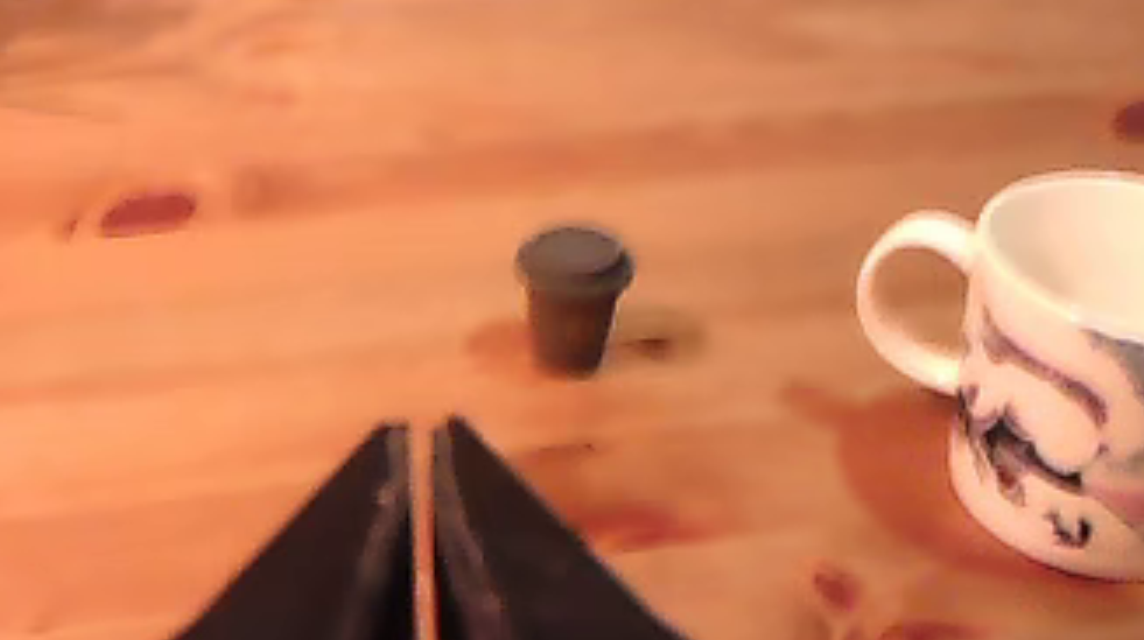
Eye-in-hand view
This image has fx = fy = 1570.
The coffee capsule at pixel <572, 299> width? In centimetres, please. about 3.1 centimetres
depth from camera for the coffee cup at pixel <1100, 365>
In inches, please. about 15.4 inches
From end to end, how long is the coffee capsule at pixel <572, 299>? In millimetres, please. about 46 millimetres
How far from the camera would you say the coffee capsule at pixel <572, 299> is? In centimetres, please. about 47.6 centimetres
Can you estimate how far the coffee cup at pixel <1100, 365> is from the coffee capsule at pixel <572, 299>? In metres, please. about 0.145 metres
